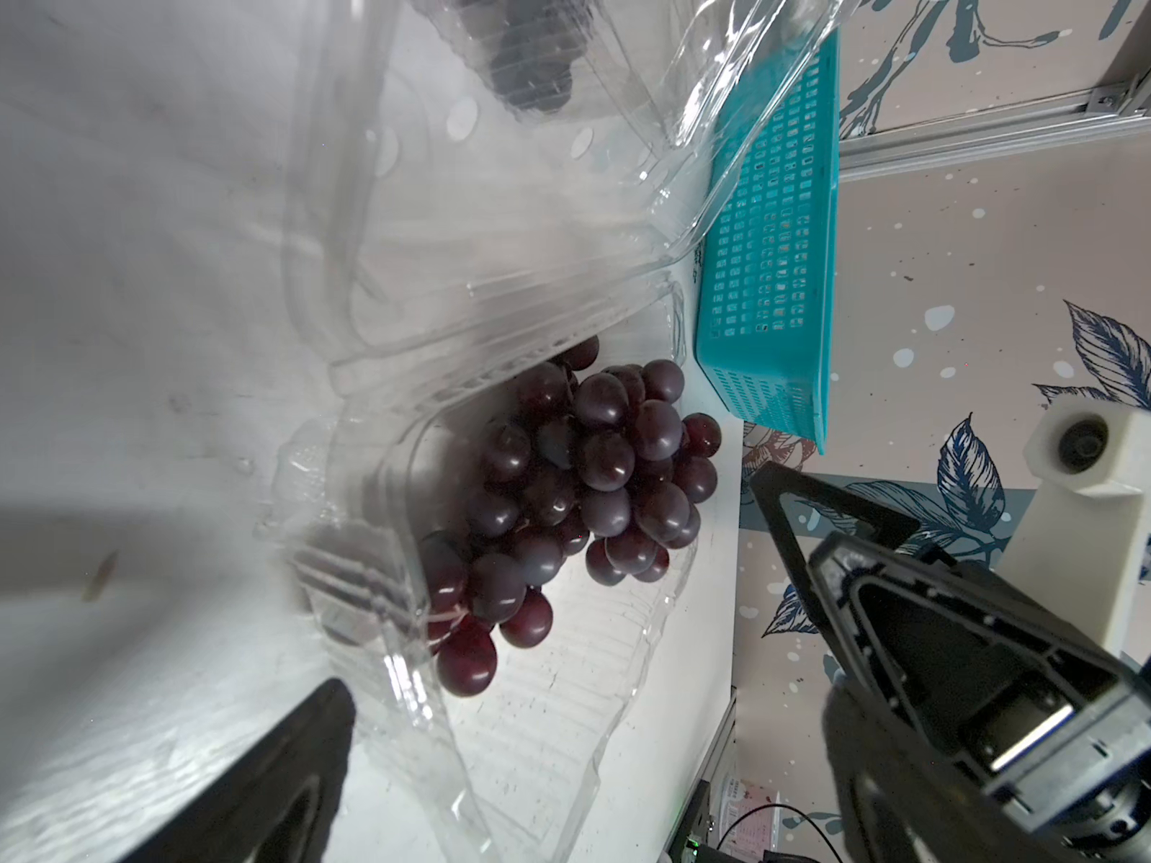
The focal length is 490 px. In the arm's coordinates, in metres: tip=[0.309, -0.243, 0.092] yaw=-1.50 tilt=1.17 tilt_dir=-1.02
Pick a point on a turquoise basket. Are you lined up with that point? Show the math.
Turquoise basket: pixel (772, 238)
Going straight down, the gripper lands at: (330, 624)
Gap right in the picture ≈ 0.357 m
Gap up in the picture ≈ 0.185 m
Picture right, in the arm's axes = (cos(yaw), sin(yaw)) = (cos(-1.50), sin(-1.50)) = (0.071, -0.997)
Picture up, in the arm's axes = (-sin(yaw), cos(yaw)) = (0.997, 0.071)
Move = gap right * picture right + gap up * picture up = 0.357 * (0.071, -0.997) + 0.185 * (0.997, 0.071) = (0.210, -0.343) m
New position = tip + move = (0.309, -0.243) + (0.210, -0.343) = (0.519, -0.586) m
Length of the move = sqrt(0.210^2 + (-0.343)^2) = 0.402 m
Lined up (within 0.02 m)? 0.402 >= 0.02, so no
